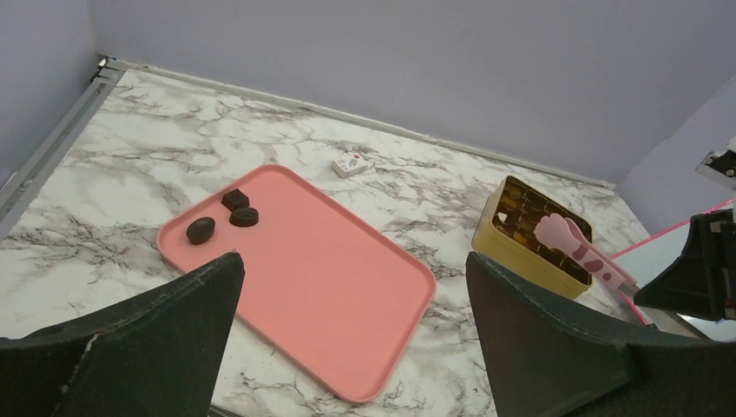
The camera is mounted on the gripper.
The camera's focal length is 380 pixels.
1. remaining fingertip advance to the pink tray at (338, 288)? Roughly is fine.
15 centimeters
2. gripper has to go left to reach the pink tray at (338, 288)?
Yes
